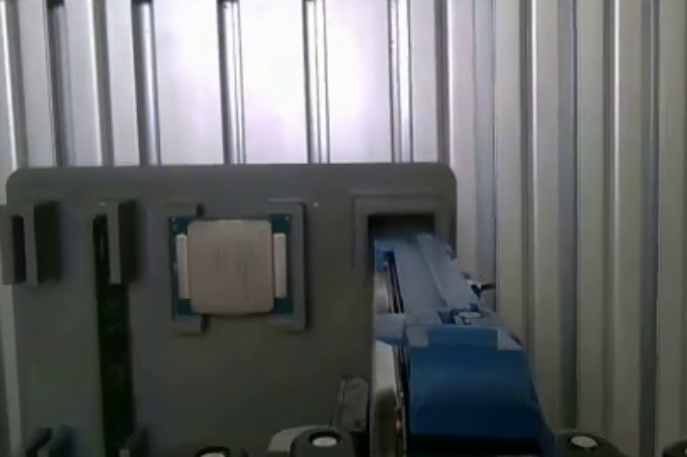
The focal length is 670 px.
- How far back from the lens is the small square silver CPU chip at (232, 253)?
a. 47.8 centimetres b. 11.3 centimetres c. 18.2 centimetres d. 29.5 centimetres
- d.
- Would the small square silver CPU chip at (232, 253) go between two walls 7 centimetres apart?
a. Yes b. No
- a.
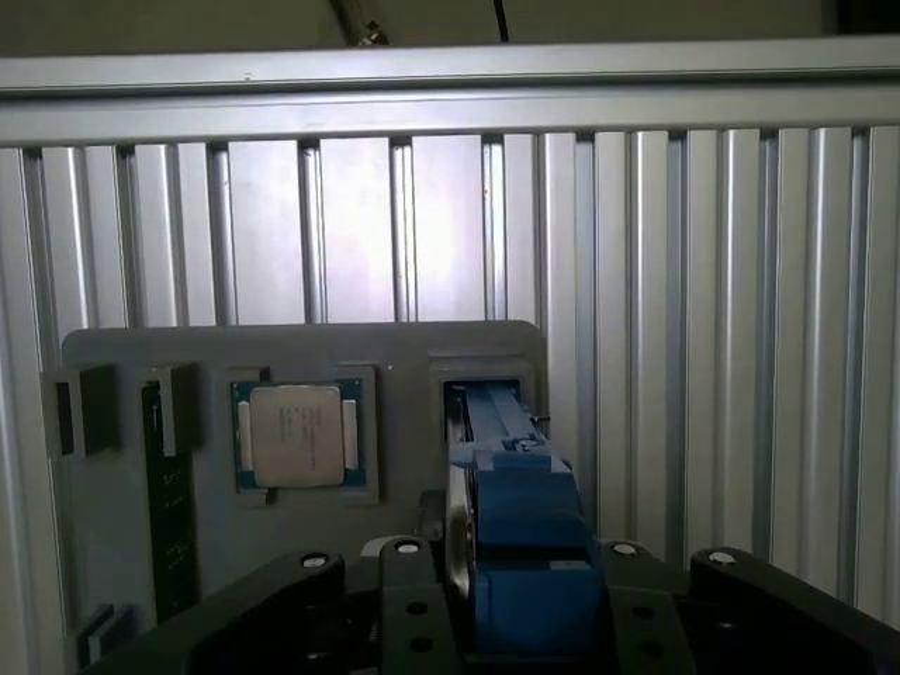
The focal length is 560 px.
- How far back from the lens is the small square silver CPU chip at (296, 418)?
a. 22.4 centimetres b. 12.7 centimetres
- a.
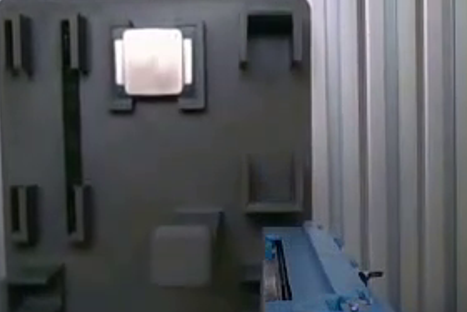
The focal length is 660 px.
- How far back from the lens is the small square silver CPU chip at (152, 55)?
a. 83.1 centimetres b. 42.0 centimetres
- b.
